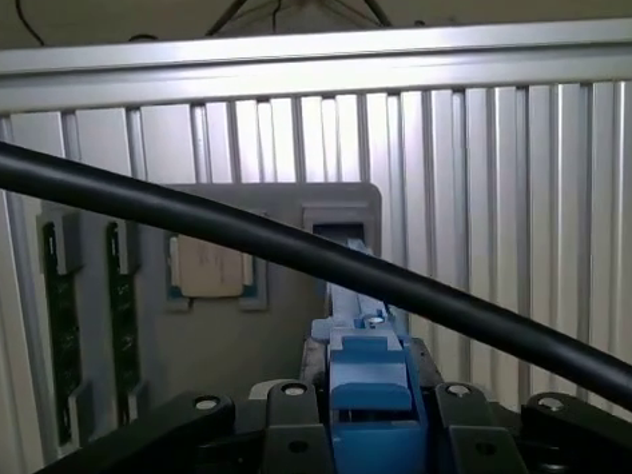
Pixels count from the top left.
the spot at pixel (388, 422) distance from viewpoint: 11 cm
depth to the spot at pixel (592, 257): 34 cm
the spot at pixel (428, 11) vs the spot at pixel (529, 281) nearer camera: the spot at pixel (529, 281)
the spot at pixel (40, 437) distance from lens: 35 cm
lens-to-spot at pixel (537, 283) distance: 34 cm
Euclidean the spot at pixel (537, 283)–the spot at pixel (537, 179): 7 cm
